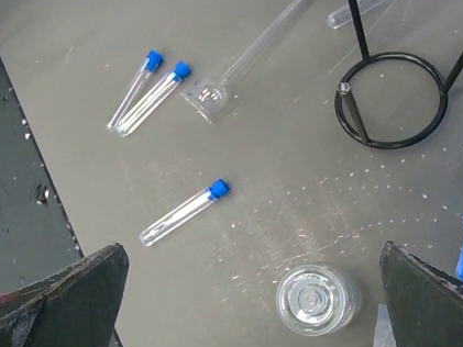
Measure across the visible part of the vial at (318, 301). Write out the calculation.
Physical span ≈ 3.7 cm
Edges: (318, 265), (318, 335)
Span in the image = 335 - 265 = 70 px
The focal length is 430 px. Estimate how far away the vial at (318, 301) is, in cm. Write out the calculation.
Distance = focal length · physical span / span in the image = 430 · 3.7 / 70 = 22.7 cm
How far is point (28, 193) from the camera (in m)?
0.411
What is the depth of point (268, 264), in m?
0.336
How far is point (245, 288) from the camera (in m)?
0.338
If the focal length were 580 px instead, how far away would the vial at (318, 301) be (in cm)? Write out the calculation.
Distance = focal length · physical span / span in the image = 580 · 3.7 / 70 = 30.7 cm
